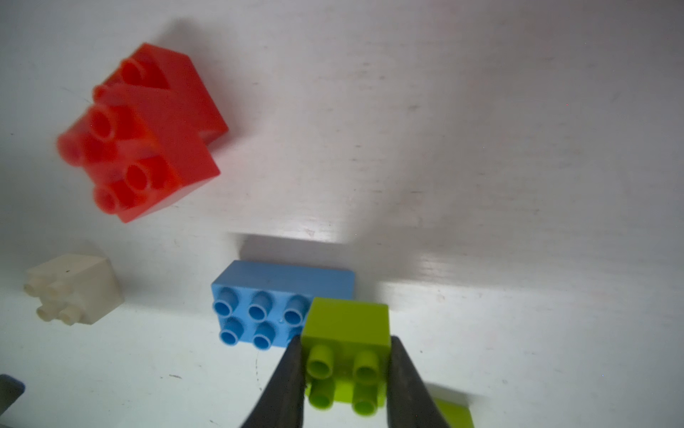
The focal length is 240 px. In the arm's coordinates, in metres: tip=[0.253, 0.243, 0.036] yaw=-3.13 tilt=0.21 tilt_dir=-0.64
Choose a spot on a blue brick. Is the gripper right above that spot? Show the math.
Blue brick: at (255, 290)
Spot straight below the gripper: (343, 350)
Offset right in the image ≈ -0.041 m
Offset up in the image ≈ 0.014 m
Image right, in the arm's axes = (cos(yaw), sin(yaw)) = (cos(-3.13), sin(-3.13)) = (-1.000, -0.012)
Image up, in the arm's axes = (-sin(yaw), cos(yaw)) = (0.012, -1.000)
Move = offset right · image right + offset up · image up = -0.041 · (-1.000, -0.012) + 0.014 · (0.012, -1.000) = (0.041, -0.014) m
New position = tip + move = (0.253, 0.243) + (0.041, -0.014) = (0.294, 0.229) m
Distance to move = √(0.041² + (-0.014)²) = 0.043 m
Lined up (within 0.02 m)? 0.043 ≥ 0.02, so no
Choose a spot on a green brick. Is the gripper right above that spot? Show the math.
Green brick: at (345, 335)
Spot straight below the gripper: (343, 350)
Offset right in the image ≈ 0.002 m
Offset up in the image ≈ 0.016 m
Image right, in the arm's axes = (cos(yaw), sin(yaw)) = (cos(-3.13), sin(-3.13)) = (-1.000, -0.012)
Image up, in the arm's axes = (-sin(yaw), cos(yaw)) = (0.012, -1.000)
Move = offset right · image right + offset up · image up = 0.002 · (-1.000, -0.012) + 0.016 · (0.012, -1.000) = (-0.002, -0.016) m
New position = tip + move = (0.253, 0.243) + (-0.002, -0.016) = (0.251, 0.227) m
Distance to move = √((-0.002)² + (-0.016)²) = 0.016 m
Lined up (within 0.02 m)? 0.016 < 0.02, so yes
